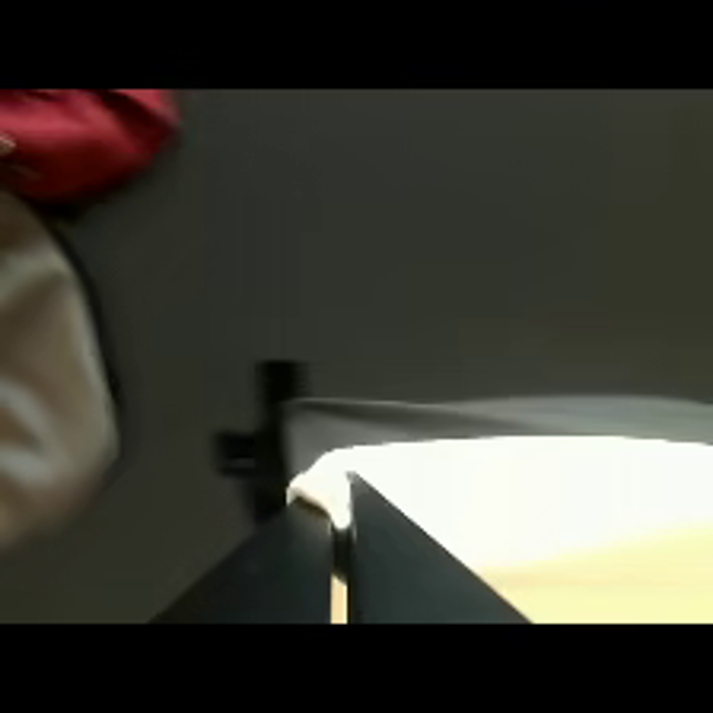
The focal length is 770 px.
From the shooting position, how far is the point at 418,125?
1.358ft

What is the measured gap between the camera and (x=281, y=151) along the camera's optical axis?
412 millimetres

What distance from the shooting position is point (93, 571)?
0.394 metres

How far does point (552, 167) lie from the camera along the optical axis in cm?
41.6

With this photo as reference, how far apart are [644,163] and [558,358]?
11.7 cm

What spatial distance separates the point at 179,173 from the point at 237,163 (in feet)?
0.102

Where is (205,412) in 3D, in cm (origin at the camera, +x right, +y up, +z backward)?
(-6.7, -2.3, -40.2)

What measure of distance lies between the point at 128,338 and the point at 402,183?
169 millimetres

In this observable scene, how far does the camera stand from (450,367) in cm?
40.6

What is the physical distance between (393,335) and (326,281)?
0.046m

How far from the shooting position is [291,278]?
408 mm

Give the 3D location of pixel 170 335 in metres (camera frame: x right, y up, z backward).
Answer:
(-0.086, 0.018, -0.406)

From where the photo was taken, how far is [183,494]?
0.397 m

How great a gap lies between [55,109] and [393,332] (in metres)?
0.209

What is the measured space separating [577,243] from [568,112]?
0.072 m

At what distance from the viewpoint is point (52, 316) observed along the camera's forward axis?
383mm

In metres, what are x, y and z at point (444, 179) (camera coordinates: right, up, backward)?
(0.060, 0.102, -0.414)

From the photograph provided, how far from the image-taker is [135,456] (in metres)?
0.400
